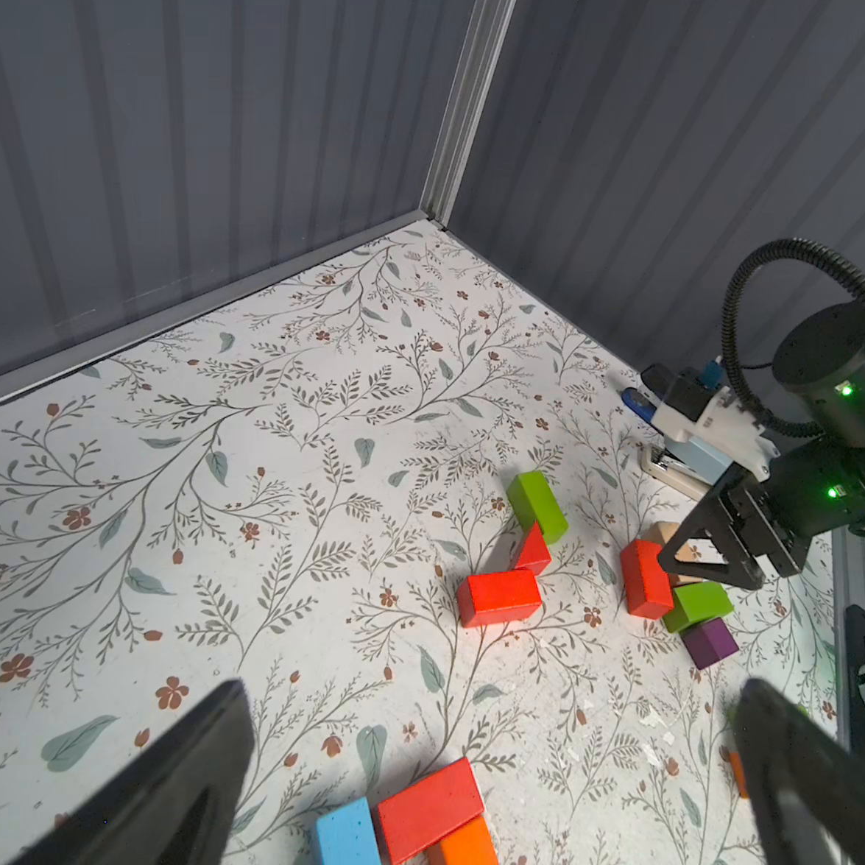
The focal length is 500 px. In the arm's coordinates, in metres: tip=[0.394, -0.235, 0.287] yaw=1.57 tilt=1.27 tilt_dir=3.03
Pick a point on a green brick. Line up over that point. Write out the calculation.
Green brick: pixel (532, 498)
Where the gripper would land: (329, 860)
Offset right in the image ≈ 0.126 m
Offset up in the image ≈ 0.241 m
Image right, in the arm's axes = (cos(yaw), sin(yaw)) = (cos(1.57), sin(1.57)) = (0.001, 1.000)
Image up, in the arm's axes = (-sin(yaw), cos(yaw)) = (-1.000, 0.001)
Move = offset right × image right + offset up × image up = 0.126 × (0.001, 1.000) + 0.241 × (-1.000, 0.001) = (-0.241, 0.126) m
Goal = tip + move = (0.394, -0.235) + (-0.241, 0.126) = (0.153, -0.109) m
Distance to move = √((-0.241)² + 0.126²) = 0.272 m
Already lined up (within 0.02 m)? 0.272 ≥ 0.02, so no
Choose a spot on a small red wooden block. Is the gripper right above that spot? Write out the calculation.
Small red wooden block: pixel (645, 581)
Where the gripper would land: (329, 860)
Offset right in the image ≈ 0.233 m
Offset up in the image ≈ 0.184 m
Image right, in the arm's axes = (cos(yaw), sin(yaw)) = (cos(1.57), sin(1.57)) = (0.001, 1.000)
Image up, in the arm's axes = (-sin(yaw), cos(yaw)) = (-1.000, 0.001)
Move = offset right × image right + offset up × image up = 0.233 × (0.001, 1.000) + 0.184 × (-1.000, 0.001) = (-0.184, 0.233) m
Goal = tip + move = (0.394, -0.235) + (-0.184, 0.233) = (0.210, -0.002) m
Distance to move = √((-0.184)² + 0.233²) = 0.297 m
Lined up (within 0.02 m)? 0.297 ≥ 0.02, so no
